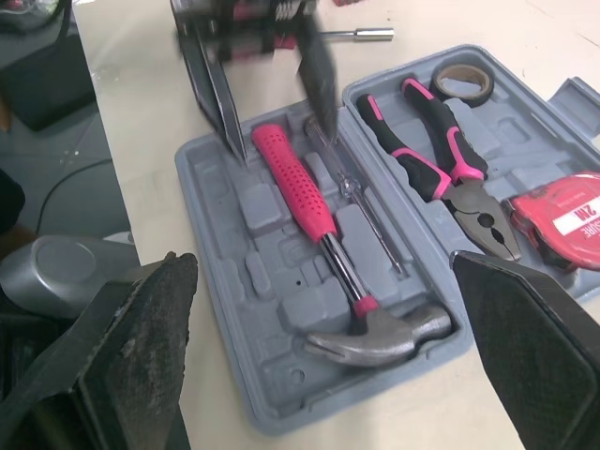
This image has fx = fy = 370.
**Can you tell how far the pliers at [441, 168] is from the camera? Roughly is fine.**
roughly 238 mm

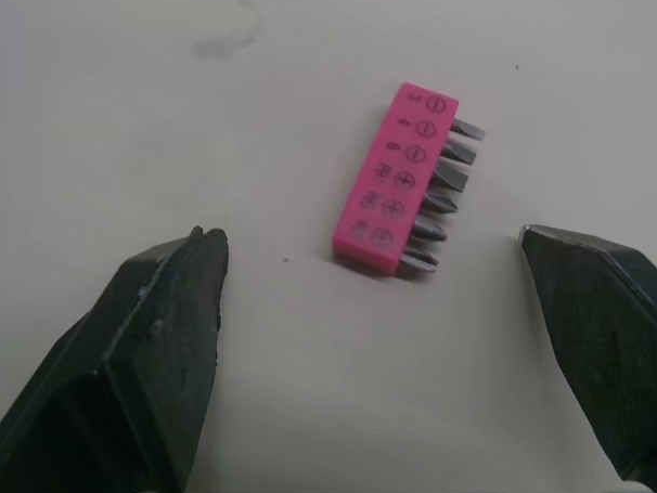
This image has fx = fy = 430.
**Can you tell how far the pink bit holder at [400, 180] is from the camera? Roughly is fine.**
roughly 96 mm

